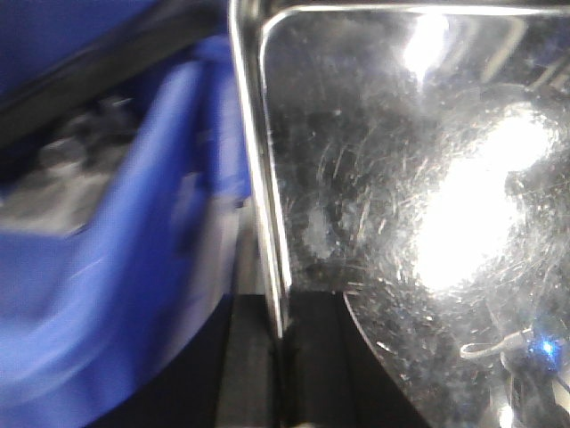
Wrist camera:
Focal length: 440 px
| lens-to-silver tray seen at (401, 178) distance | 16.9 cm |
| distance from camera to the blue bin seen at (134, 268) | 20.3 cm |
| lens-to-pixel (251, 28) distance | 17.5 cm |
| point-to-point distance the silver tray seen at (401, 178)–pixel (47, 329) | 13.6 cm |
